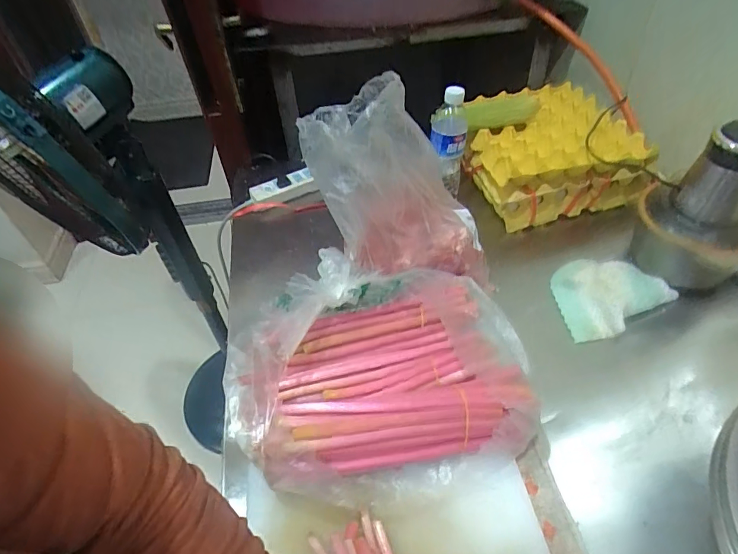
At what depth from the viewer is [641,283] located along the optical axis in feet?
2.219

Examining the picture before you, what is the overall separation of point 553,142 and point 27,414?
805mm

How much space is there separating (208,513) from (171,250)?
35.88 inches

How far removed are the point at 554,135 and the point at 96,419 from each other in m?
0.806

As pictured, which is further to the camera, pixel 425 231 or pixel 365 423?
pixel 425 231

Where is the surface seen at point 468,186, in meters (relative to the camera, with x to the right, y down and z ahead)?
(0.216, -0.195, 0.967)

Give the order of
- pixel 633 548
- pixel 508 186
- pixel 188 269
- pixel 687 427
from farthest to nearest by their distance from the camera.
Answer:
pixel 188 269 → pixel 508 186 → pixel 687 427 → pixel 633 548

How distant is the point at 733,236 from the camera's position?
2.072 ft

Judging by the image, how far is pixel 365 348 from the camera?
1.971 ft

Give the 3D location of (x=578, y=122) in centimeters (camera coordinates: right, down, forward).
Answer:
(40.3, -29.7, 86.0)

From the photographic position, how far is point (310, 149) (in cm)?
62.5

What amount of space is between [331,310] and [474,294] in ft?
0.678

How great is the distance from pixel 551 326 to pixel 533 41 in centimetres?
67.9

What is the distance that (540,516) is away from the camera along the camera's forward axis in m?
0.508

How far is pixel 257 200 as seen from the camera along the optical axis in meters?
0.940

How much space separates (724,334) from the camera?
2.160 feet

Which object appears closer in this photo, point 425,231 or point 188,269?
point 425,231

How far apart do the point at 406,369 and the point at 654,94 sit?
73.5 centimetres

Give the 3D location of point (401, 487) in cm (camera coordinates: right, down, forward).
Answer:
(3.7, 24.0, 50.8)

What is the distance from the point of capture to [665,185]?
26.35 inches

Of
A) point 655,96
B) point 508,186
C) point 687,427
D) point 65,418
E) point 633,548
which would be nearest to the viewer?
point 65,418

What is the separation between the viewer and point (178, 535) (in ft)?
0.932
